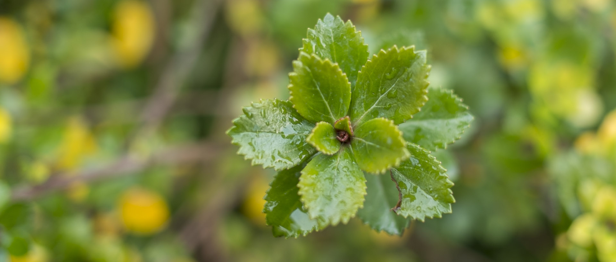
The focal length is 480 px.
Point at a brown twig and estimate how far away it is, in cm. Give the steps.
Position in the image: (120, 168)
Edges: (13, 194), (218, 146)
Span in pixels = √((218 − 13)² + (194 − 146)²) = 211 px
Actual span ≈ 9.3 cm
Depth = focal length × actual span / span in pixels = 480 × 9.3 / 211 = 21.2 cm
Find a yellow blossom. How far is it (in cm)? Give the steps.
Position in the image: (75, 145)
Edges: (66, 170), (83, 121)
Span in pixels = √((83 − 66)² + (170 − 121)²) = 52 px
Actual span ≈ 2.5 cm
Depth = focal length × actual span / span in pixels = 480 × 2.5 / 52 = 23.1 cm
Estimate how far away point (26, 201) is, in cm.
17.3
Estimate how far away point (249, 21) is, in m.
0.281
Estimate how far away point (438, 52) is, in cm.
26.4
